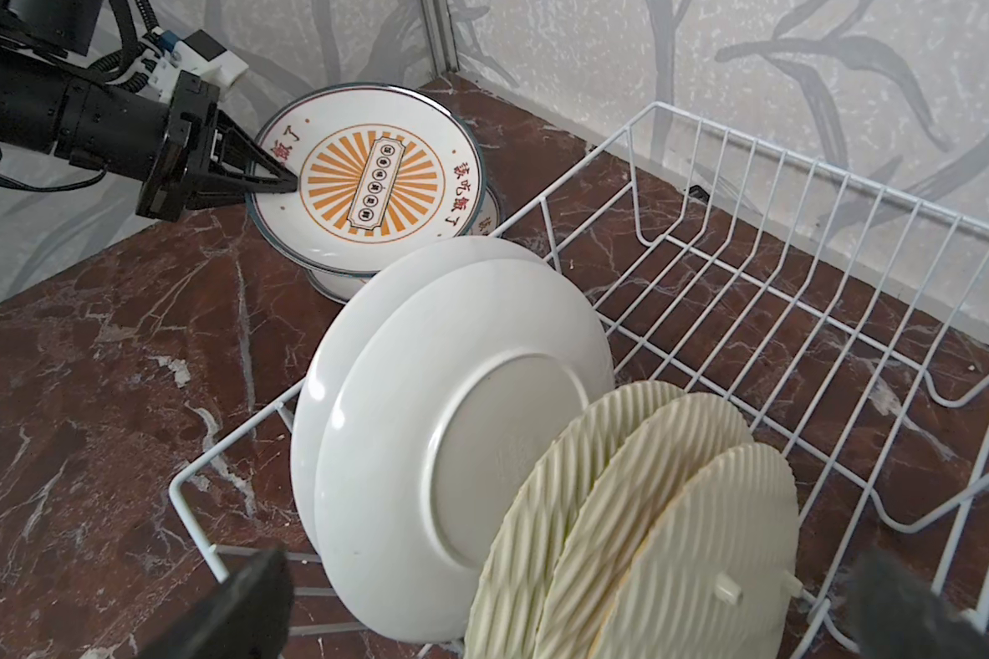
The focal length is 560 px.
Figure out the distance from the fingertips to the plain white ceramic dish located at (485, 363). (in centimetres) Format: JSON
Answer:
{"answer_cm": 19.6}
